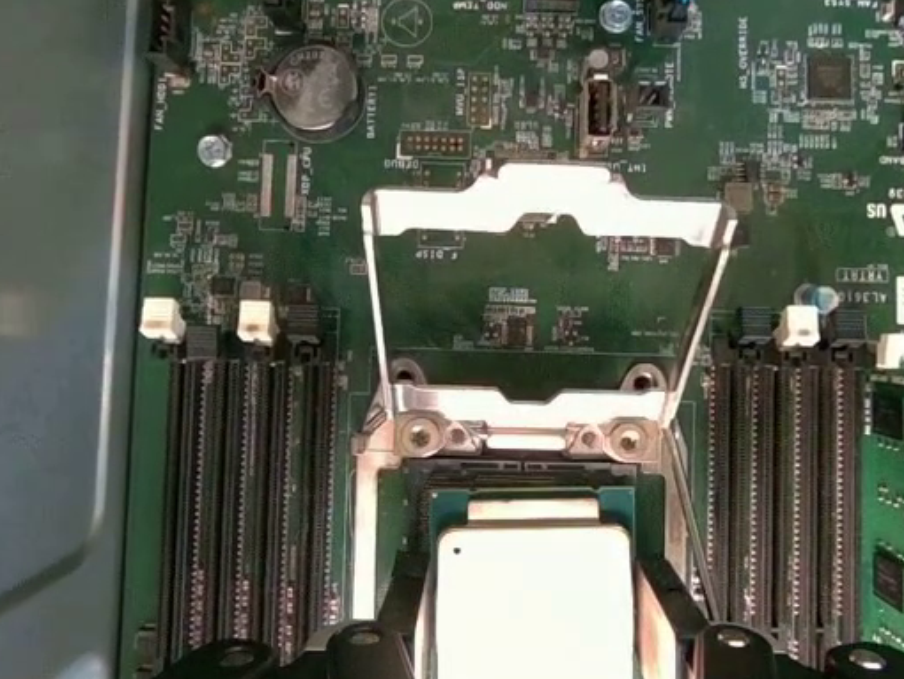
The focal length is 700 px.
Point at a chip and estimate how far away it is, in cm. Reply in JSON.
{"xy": [826, 70], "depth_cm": 16.8}
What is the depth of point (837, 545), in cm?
15.8
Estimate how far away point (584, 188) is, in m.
0.114
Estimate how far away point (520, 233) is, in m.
0.165
